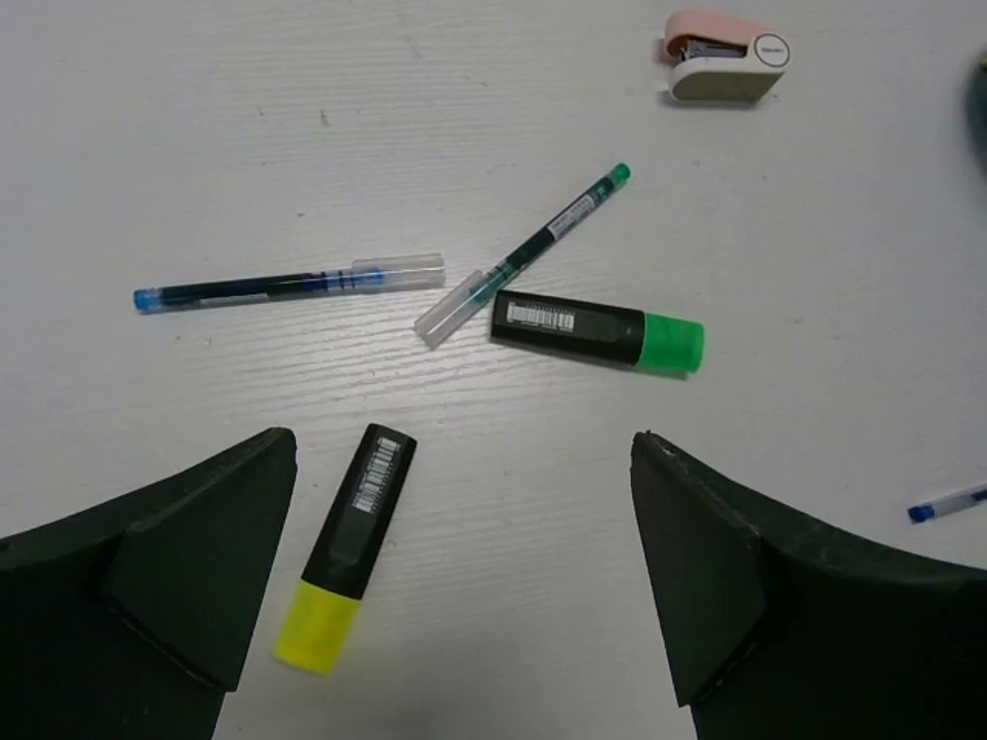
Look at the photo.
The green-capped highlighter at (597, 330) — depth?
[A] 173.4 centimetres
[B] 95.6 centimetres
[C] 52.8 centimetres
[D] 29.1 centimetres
[D]
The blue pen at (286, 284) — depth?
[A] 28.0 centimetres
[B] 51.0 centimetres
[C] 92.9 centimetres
[A]
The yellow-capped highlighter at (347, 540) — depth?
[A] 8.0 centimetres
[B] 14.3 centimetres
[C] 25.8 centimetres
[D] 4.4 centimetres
[C]
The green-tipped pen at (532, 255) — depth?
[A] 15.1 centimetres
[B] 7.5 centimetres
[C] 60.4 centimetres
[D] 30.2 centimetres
[D]
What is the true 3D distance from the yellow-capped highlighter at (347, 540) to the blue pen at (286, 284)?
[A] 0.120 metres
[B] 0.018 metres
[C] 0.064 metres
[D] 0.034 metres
[A]
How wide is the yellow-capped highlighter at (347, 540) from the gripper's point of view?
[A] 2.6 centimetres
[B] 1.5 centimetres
[A]
